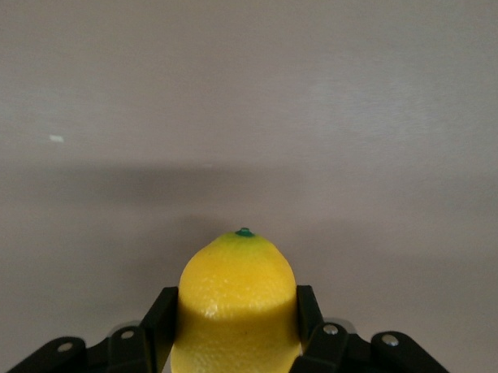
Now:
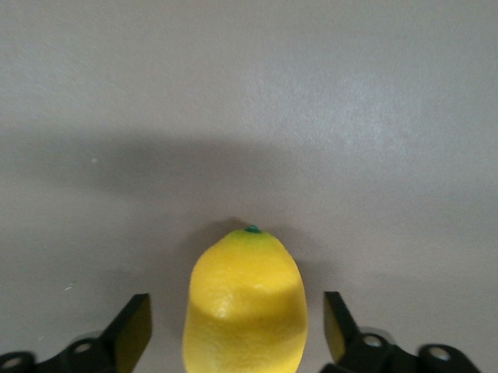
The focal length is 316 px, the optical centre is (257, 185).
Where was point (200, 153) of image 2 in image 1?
[293, 150]
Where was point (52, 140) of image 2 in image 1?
[178, 153]
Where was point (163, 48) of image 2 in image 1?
[258, 74]
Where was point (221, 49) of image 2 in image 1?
[302, 69]
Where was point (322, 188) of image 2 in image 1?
[390, 166]
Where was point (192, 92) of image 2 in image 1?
[283, 104]
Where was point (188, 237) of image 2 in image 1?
[288, 218]
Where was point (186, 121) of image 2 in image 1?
[280, 127]
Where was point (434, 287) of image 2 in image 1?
[489, 235]
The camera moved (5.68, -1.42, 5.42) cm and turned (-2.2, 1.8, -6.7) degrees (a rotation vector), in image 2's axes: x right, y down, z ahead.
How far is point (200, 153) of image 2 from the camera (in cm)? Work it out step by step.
Same point in image 1: (293, 150)
Lens distortion: small
Without the rotation = (293, 150) rotated by (2.2, -1.8, 6.7) degrees = (288, 142)
Shift in x = 288 - 200 = 88 px
Pixels from centre = 288 - 257 = 31 px
Depth = (focal length * move right - pixels from centre * move ahead) / shift = (316 * 5.68 - 31 * 5.42) / 88 = (1794.88 - 168.02) / 88 = 1626.86 / 88 = 18.5 cm
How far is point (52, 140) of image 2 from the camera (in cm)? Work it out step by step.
Same point in image 1: (178, 153)
Lens distortion: small
Without the rotation = (178, 153) rotated by (2.2, -1.8, 6.7) degrees = (172, 131)
Shift in x = 172 - 52 = 120 px
Pixels from centre = 172 - 257 = -85 px
Depth = (focal length * move right - pixels from centre * move ahead) / shift = (316 * 5.68 - (-85) * 5.42) / 120 = (1794.88 - (-460.7)) / 120 = 2255.58 / 120 = 18.8 cm
